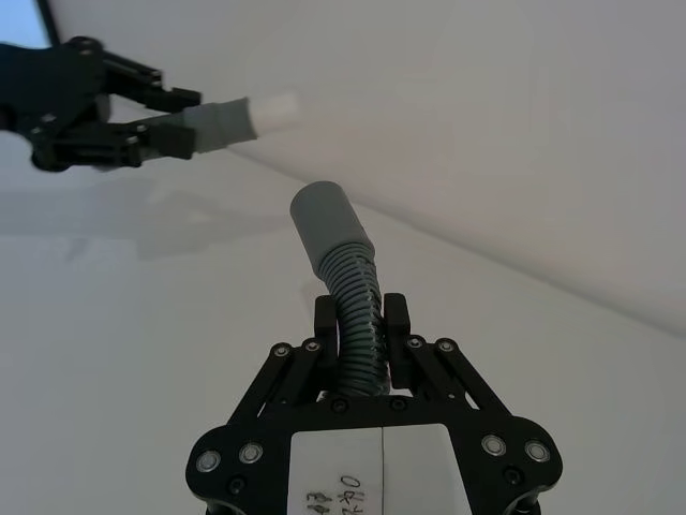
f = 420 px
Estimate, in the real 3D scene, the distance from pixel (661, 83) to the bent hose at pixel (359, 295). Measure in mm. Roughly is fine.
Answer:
about 234mm
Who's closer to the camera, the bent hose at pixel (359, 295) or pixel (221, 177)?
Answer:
the bent hose at pixel (359, 295)
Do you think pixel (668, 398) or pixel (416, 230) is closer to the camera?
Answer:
pixel (668, 398)
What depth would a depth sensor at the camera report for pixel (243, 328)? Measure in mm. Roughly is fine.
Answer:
about 305mm
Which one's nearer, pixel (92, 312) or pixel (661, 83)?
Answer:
pixel (661, 83)
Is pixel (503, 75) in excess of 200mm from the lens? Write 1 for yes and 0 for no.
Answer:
1
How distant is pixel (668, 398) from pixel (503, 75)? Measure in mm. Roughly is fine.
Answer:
about 247mm
